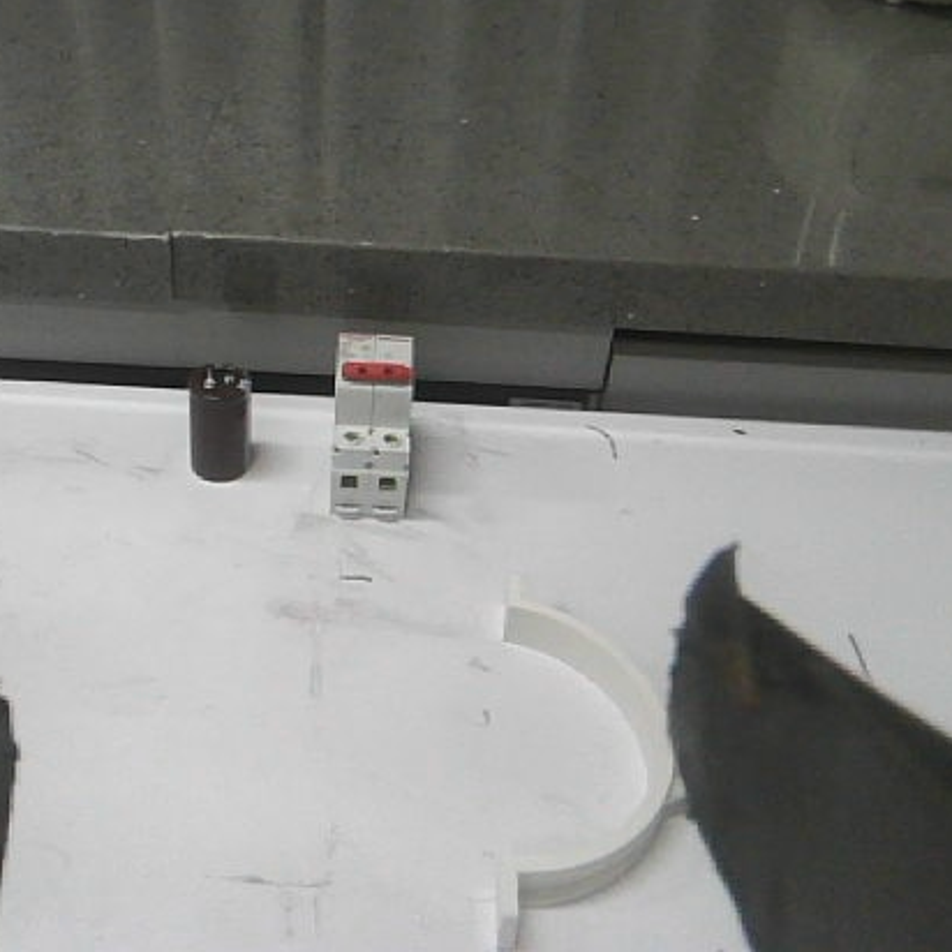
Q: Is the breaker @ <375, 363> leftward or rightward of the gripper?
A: The breaker @ <375, 363>? right.
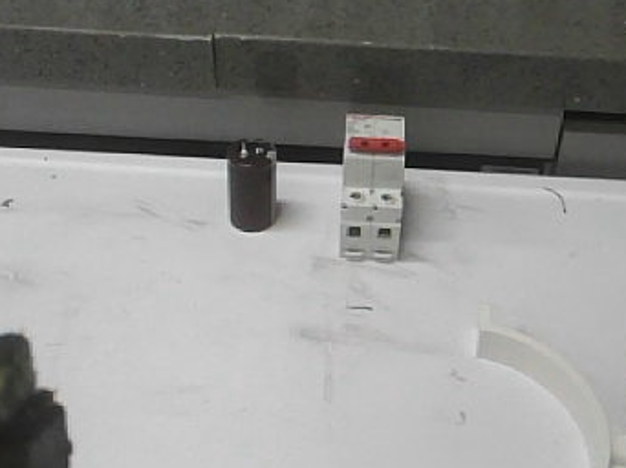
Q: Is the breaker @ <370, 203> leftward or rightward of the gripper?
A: The breaker @ <370, 203>? right.
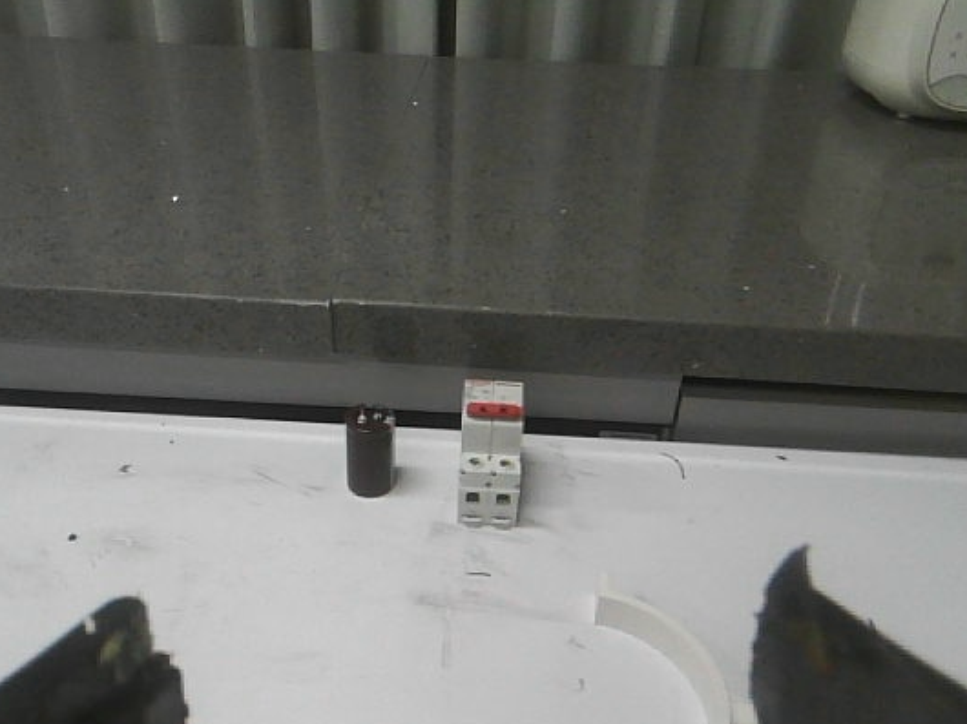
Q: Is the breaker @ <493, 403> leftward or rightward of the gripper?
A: The breaker @ <493, 403>? right.
